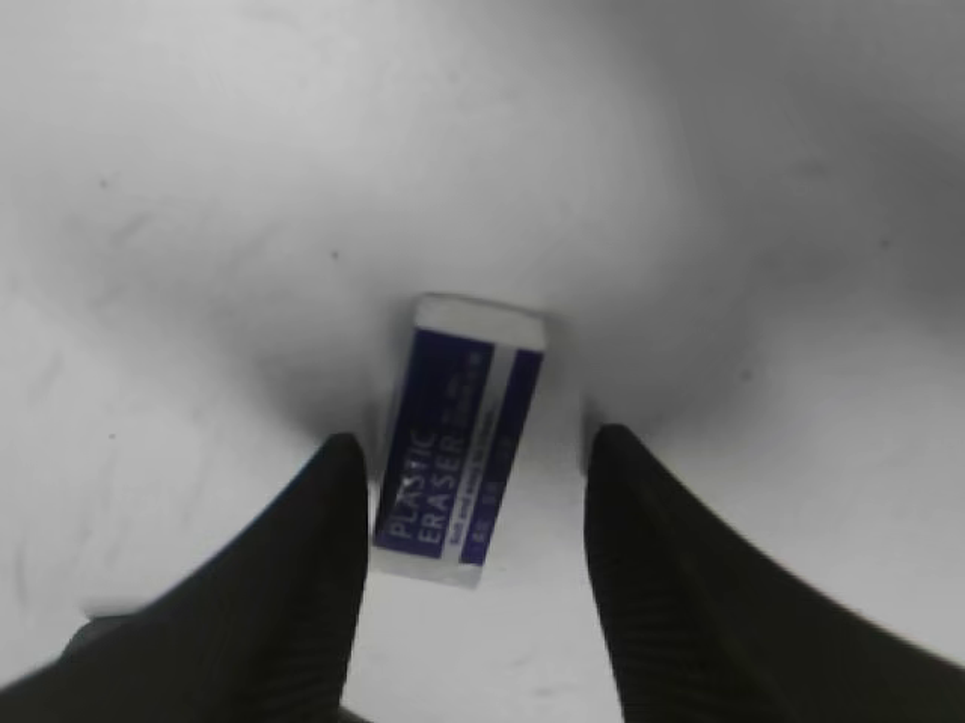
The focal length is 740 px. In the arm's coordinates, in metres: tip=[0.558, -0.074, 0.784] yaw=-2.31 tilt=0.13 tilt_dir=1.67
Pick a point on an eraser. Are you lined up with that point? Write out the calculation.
Eraser: at (460, 458)
Spot straight below the gripper: (479, 489)
Offset right in the picture ≈ -0.003 m
Offset up in the picture ≈ 0.011 m
Picture right, in the arm's axes = (cos(yaw), sin(yaw)) = (cos(-2.31), sin(-2.31)) = (-0.674, -0.739)
Picture up, in the arm's axes = (-sin(yaw), cos(yaw)) = (0.739, -0.674)
Move = offset right * picture right + offset up * picture up = -0.003 * (-0.674, -0.739) + 0.011 * (0.739, -0.674) = (0.010, -0.005) m
New position = tip + move = (0.558, -0.074) + (0.010, -0.005) = (0.568, -0.079) m
Length of the move = sqrt(0.010^2 + (-0.005)^2) = 0.011 m
Lined up (within 0.02 m)? 0.011 < 0.02, so yes
